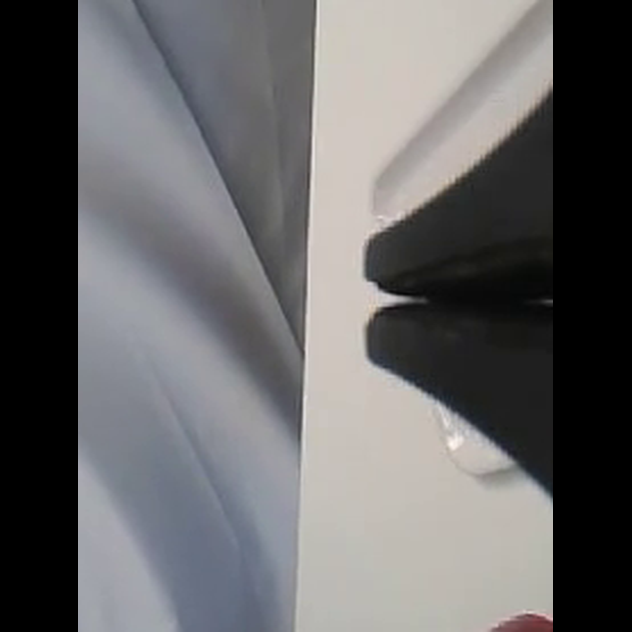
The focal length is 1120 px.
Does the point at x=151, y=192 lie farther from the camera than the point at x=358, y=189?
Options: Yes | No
Yes

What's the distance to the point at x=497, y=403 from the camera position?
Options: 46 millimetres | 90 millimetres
90 millimetres

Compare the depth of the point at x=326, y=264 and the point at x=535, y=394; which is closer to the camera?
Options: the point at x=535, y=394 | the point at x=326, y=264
the point at x=535, y=394

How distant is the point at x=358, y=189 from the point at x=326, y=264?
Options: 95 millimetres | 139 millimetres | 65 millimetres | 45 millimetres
95 millimetres

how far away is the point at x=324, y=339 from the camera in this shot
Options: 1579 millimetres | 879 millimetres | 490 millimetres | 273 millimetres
879 millimetres

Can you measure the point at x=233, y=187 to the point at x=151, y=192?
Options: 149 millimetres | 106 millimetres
106 millimetres

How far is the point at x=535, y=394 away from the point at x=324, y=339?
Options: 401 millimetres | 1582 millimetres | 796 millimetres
796 millimetres

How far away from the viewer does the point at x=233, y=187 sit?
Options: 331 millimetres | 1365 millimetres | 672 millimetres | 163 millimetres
1365 millimetres

